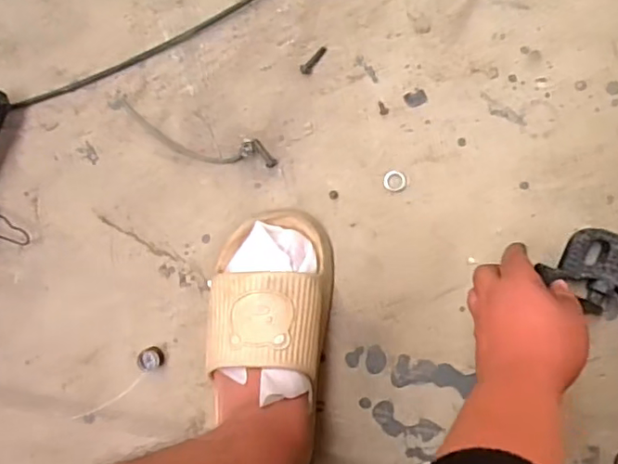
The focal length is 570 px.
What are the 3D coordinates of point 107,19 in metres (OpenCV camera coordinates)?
(-0.213, -0.225, 0.608)

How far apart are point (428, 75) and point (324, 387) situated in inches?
13.26

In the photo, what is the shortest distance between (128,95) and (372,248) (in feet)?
0.99

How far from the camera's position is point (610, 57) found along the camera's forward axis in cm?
56.3

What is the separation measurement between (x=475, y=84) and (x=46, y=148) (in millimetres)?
454

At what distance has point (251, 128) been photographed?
595 mm

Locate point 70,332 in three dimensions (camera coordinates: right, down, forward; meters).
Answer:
(-0.257, 0.108, 0.618)

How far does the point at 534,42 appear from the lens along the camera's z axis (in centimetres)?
56.9

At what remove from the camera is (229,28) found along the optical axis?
59.5 cm

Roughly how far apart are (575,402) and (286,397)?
11.58 inches

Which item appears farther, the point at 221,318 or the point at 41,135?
the point at 41,135

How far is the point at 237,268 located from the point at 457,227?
0.741 ft

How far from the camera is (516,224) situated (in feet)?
1.89

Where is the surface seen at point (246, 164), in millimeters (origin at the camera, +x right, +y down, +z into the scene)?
(-65, -70, 595)

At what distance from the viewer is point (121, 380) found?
2.021ft

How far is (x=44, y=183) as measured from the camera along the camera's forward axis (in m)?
0.62

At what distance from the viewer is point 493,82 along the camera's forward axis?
57.3cm

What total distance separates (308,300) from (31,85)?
14.83 inches

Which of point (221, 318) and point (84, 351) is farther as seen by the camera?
point (84, 351)

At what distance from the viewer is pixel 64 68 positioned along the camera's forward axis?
24.17 inches
